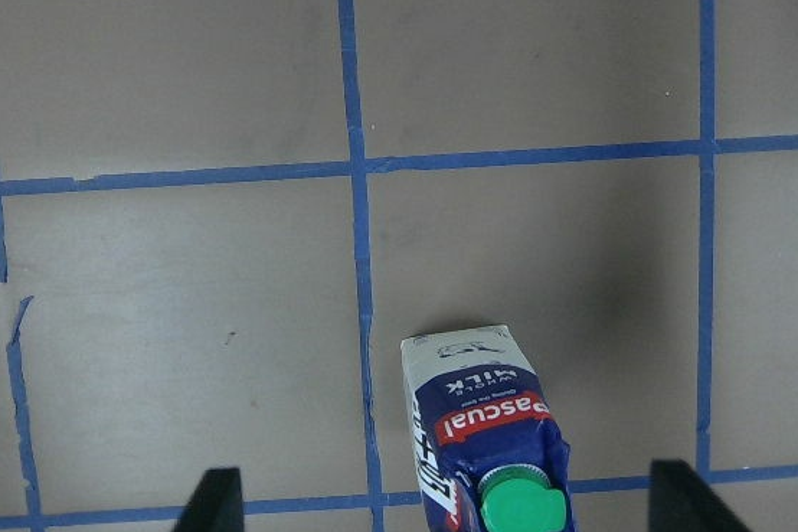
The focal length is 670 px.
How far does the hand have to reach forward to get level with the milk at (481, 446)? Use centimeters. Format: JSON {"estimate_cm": 12.9}
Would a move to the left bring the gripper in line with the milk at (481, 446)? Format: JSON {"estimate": false}
